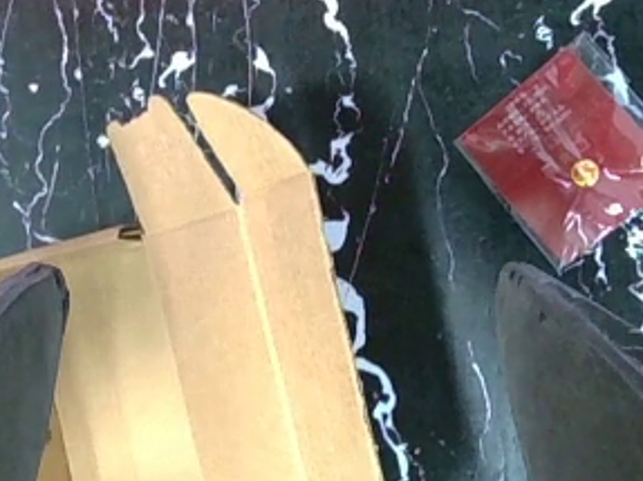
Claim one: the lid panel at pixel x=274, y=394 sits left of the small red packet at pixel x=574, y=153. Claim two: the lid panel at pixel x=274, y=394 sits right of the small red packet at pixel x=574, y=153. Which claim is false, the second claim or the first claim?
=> the second claim
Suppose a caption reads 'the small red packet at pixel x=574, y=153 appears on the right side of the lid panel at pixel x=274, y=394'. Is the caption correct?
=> yes
